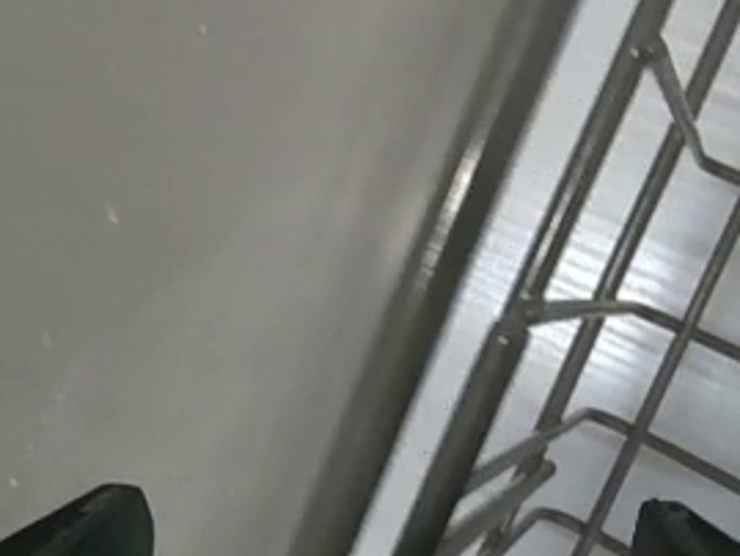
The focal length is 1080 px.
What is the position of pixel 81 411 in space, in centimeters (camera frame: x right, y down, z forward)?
(-6.0, 2.8, 22.7)

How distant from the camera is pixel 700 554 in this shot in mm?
114

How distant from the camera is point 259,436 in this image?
0.302m

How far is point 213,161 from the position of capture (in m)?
0.242

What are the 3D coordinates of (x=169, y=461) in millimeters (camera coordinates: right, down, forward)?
(-49, 45, 263)

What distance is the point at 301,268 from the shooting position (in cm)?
29.5

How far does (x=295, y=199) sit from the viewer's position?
0.280 meters

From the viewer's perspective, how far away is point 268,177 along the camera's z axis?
0.872 feet

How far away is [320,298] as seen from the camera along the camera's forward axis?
0.310 metres

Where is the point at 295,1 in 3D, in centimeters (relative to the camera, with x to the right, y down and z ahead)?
(-1.6, -6.1, 25.2)

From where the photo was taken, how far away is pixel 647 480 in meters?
0.294

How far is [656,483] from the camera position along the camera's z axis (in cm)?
29.3
